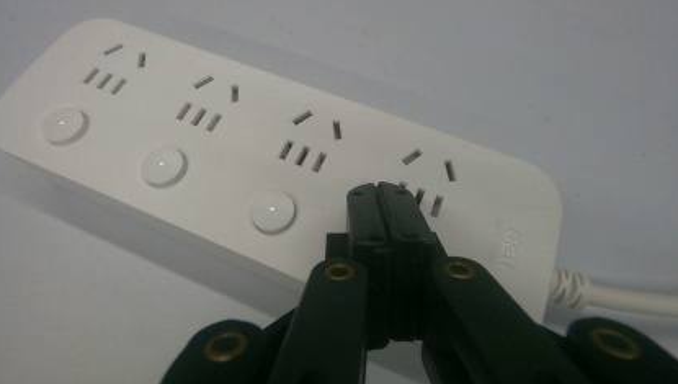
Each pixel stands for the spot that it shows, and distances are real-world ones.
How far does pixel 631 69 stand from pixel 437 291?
0.195 m

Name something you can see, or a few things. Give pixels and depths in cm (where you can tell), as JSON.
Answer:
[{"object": "strip", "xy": [239, 133], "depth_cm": 13.1}, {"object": "cord", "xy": [629, 296]}]

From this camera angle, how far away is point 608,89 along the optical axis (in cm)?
17.8

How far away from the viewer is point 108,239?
0.145 m

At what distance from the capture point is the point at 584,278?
119 millimetres

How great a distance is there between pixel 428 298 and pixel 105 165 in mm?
119

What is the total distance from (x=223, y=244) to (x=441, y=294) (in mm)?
74

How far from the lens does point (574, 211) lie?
0.500 feet

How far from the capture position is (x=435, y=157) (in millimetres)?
126

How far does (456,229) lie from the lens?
11.6 centimetres

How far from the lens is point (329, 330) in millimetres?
56

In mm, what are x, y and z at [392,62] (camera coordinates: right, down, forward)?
(28, -67, 185)

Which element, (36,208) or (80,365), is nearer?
(80,365)

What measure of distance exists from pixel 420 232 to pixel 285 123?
0.076 metres

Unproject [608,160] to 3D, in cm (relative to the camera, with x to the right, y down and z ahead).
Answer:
(12.4, -1.4, 16.2)

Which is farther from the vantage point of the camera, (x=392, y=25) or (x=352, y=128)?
(x=392, y=25)

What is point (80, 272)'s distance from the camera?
5.52 inches

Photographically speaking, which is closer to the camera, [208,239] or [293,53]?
[208,239]
